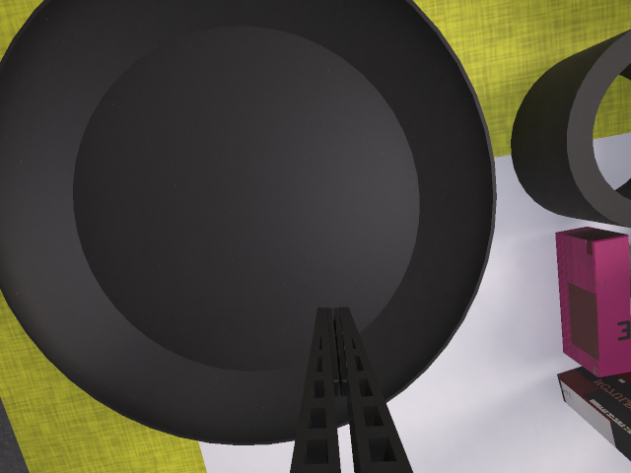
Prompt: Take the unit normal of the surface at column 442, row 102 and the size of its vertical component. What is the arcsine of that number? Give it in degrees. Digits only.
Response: 50

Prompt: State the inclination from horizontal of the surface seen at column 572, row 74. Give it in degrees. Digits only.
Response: 90

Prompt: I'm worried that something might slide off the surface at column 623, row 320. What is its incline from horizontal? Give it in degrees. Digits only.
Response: 0

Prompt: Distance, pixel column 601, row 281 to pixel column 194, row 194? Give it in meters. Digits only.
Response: 0.24

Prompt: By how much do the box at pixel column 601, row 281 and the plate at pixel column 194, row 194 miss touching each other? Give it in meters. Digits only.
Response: 0.06

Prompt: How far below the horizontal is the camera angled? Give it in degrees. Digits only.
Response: 80

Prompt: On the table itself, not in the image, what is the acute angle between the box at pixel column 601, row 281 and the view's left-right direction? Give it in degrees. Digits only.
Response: 79

